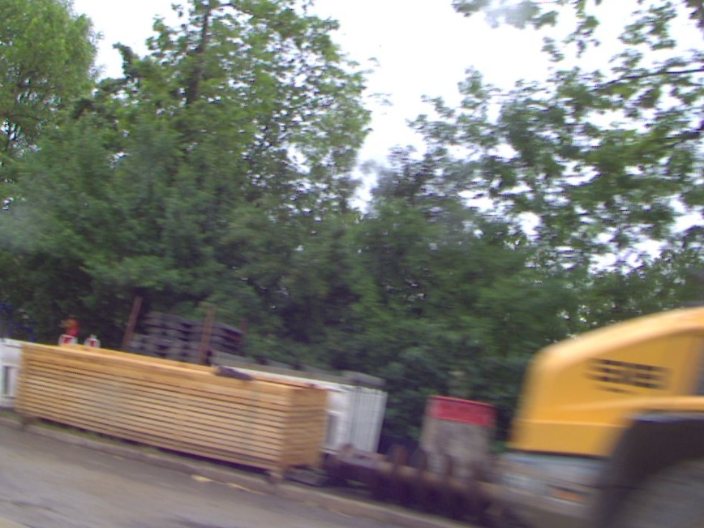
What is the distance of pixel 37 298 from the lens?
16.9m

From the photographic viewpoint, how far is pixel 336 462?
356 inches

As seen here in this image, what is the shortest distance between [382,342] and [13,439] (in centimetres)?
577

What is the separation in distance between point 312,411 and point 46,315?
7.45 metres

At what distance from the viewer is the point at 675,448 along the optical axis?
505cm

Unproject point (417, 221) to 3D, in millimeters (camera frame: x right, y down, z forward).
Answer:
(1035, -648, 13393)

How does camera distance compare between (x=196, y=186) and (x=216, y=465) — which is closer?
(x=216, y=465)

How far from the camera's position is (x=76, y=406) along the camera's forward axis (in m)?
10.7

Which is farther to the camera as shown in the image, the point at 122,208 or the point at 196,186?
the point at 196,186

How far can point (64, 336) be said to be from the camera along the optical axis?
13422 millimetres

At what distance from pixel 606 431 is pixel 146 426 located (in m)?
6.83

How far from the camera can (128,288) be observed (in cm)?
1292

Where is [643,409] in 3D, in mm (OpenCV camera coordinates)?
(1765, 865, 4990)

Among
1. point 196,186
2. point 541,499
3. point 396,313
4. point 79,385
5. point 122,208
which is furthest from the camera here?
point 396,313

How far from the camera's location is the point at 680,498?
440 centimetres

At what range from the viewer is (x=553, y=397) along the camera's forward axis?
5.27m

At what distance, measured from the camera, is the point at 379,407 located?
1112 cm

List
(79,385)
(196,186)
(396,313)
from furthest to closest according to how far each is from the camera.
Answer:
1. (396,313)
2. (196,186)
3. (79,385)

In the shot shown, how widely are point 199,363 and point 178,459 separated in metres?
1.93

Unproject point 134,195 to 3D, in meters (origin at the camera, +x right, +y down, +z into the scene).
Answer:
(-4.03, -1.21, 14.60)

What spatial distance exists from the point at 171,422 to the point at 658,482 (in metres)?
6.52

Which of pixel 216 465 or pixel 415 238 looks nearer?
pixel 216 465

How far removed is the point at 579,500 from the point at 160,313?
925cm
